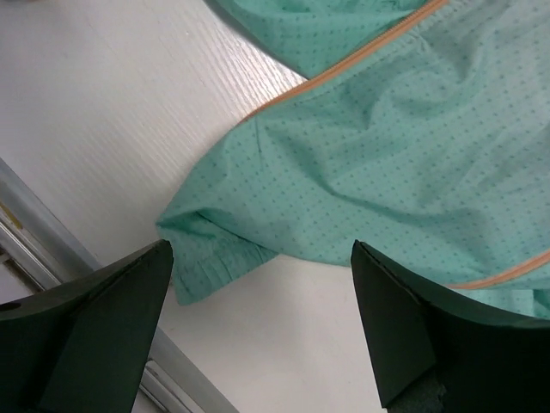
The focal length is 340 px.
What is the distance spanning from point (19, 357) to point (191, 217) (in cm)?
12.6

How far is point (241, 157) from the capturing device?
0.186 m

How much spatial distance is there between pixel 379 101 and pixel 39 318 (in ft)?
0.598

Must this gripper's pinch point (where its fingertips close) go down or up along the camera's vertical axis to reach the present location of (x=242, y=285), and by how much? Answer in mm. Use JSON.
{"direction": "down", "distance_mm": 34}

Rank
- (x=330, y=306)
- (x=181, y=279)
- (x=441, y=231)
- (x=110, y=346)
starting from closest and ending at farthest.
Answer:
(x=110, y=346) → (x=181, y=279) → (x=441, y=231) → (x=330, y=306)

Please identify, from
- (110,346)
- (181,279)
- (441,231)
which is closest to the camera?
(110,346)

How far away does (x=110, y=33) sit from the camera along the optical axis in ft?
0.619

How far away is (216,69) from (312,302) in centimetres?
16.8

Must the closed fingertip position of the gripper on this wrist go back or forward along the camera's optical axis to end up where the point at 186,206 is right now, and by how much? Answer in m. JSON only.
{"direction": "forward", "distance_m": 0.028}

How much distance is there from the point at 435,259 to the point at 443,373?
167 millimetres

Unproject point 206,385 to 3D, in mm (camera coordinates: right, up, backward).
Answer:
(-49, -124, -240)

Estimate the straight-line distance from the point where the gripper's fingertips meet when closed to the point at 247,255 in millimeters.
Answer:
56

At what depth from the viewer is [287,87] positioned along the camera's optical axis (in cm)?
21.1

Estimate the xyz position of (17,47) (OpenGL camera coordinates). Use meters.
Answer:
(-0.141, 0.090, -0.182)

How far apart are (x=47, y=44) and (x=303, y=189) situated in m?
0.166

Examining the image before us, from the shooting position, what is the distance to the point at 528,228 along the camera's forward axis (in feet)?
0.673

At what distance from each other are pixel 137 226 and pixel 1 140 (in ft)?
0.289

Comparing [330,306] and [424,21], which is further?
[330,306]

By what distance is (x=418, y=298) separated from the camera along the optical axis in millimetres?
86

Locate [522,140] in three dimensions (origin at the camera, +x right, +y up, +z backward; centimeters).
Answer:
(15.2, 4.4, -20.4)

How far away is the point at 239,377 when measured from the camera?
243mm

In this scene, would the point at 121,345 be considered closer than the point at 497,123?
Yes

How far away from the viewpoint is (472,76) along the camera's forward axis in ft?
0.631

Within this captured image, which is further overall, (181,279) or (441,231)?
(441,231)

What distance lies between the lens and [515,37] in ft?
0.620

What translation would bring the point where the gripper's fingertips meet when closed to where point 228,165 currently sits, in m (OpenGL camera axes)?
(-0.019, 0.041, -0.031)

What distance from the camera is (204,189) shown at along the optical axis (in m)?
0.179
